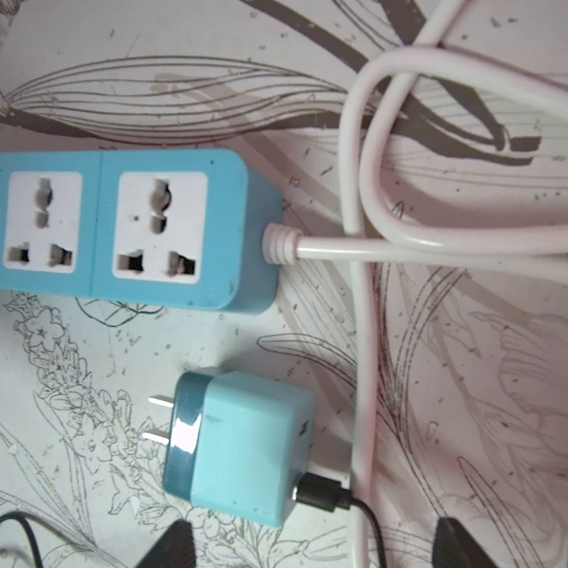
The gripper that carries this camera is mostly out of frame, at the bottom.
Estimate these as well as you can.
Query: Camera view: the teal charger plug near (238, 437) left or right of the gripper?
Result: Left.
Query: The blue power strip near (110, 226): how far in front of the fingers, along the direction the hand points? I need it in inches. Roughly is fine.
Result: 3 in.
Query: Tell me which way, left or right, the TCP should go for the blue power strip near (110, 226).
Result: Left.
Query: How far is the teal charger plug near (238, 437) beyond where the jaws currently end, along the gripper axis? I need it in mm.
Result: 36 mm.
